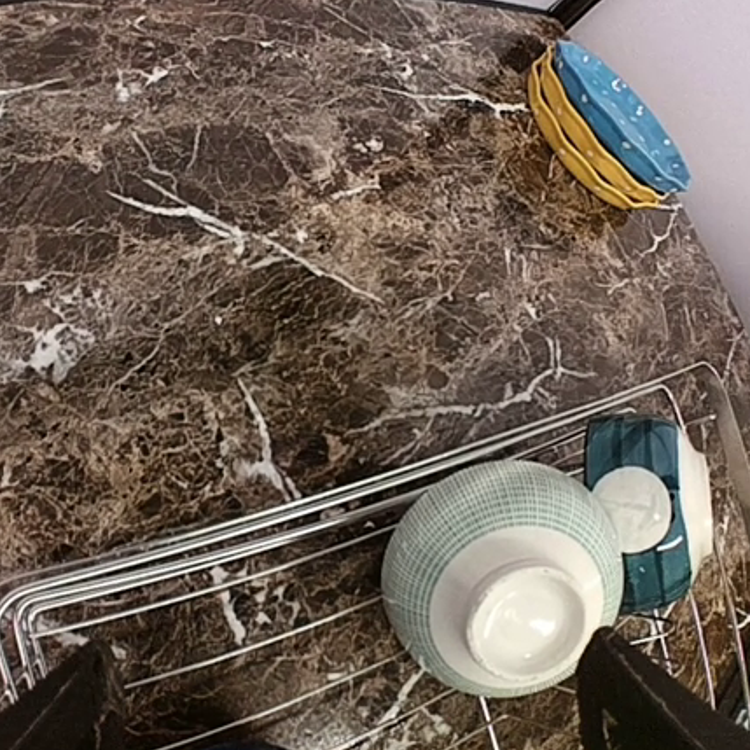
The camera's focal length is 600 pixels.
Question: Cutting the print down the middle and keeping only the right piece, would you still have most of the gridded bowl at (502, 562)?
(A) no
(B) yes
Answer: (B)

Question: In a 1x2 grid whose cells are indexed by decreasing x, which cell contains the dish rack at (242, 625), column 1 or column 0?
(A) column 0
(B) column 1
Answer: (B)

